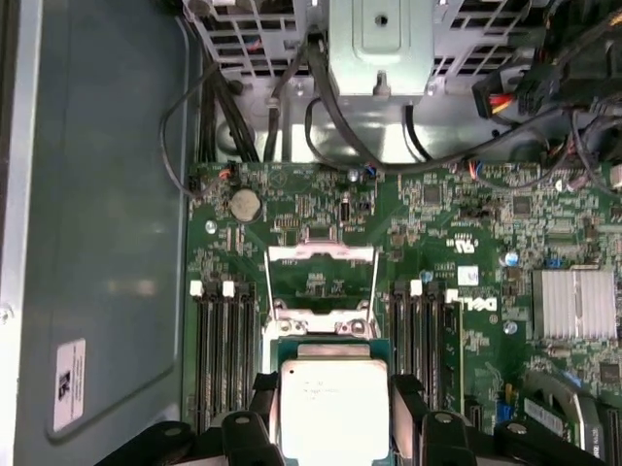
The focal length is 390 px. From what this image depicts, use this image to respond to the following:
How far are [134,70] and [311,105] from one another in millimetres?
93

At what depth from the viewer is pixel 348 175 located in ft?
0.839

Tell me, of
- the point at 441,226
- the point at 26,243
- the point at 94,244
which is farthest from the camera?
the point at 441,226

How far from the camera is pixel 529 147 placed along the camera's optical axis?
0.875ft

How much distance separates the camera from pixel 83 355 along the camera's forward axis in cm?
15.2

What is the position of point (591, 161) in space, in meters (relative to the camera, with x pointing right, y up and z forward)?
(0.181, 0.050, 0.245)

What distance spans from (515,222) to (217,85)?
0.222 meters

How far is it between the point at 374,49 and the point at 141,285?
0.166 meters

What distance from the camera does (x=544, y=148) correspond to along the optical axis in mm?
251

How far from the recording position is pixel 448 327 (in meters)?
0.231

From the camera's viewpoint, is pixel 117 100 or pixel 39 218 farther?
pixel 117 100

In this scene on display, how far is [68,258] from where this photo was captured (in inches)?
5.65

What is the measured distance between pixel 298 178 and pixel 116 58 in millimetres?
124

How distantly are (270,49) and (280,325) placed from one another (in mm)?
173

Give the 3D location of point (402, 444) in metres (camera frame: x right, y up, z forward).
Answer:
(0.031, -0.069, 0.128)

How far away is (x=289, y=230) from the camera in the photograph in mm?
255

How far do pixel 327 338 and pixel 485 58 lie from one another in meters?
0.205

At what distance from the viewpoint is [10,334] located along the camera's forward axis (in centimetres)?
10.6

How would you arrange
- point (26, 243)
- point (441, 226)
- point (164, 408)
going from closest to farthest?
point (26, 243) → point (164, 408) → point (441, 226)

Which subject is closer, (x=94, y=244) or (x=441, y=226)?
(x=94, y=244)

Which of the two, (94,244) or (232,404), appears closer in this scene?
(94,244)

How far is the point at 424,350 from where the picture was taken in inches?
9.54

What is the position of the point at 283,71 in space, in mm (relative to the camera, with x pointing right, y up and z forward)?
(-19, 114, 262)
